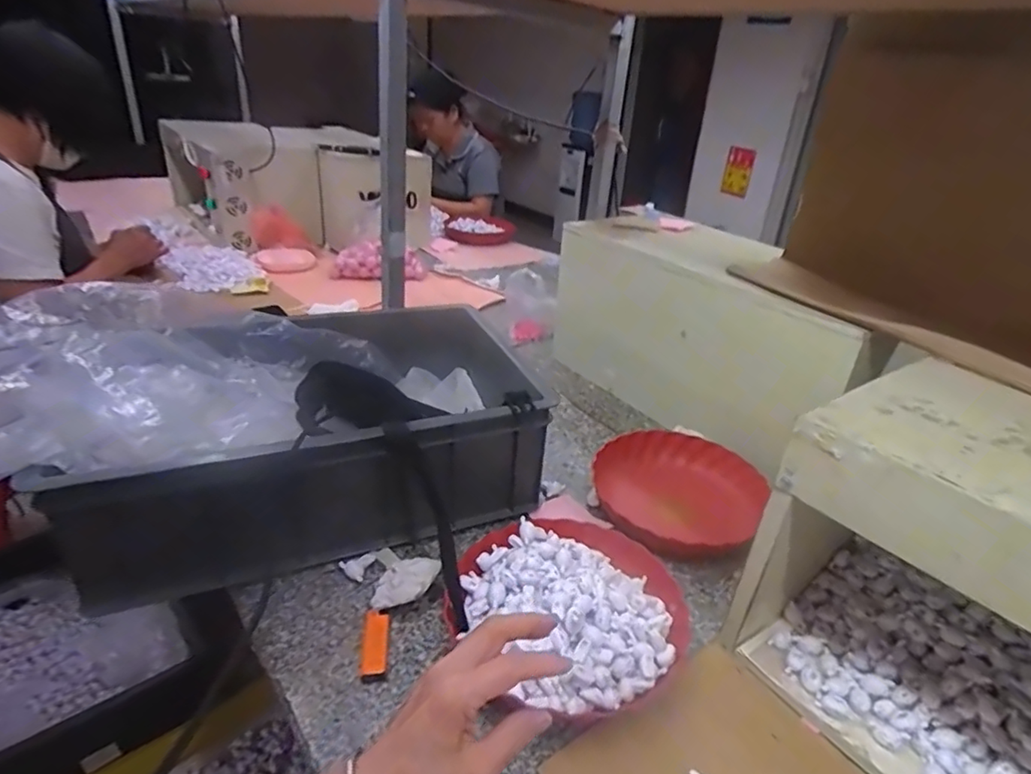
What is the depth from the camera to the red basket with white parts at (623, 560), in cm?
61.9
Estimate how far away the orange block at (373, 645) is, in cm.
57.8
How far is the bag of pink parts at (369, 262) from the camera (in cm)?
155.5
